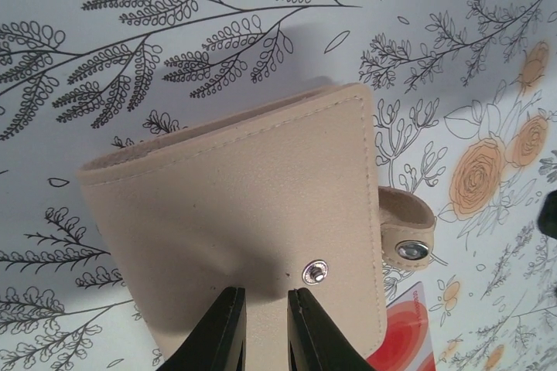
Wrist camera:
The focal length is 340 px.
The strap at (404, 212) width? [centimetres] 1.6 centimetres
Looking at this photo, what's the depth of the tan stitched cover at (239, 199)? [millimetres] 83 millimetres
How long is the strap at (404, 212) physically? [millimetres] 26 millimetres
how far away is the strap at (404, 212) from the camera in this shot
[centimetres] 11.2 centimetres
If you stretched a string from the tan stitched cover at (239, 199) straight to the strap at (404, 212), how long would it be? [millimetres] 61 millimetres
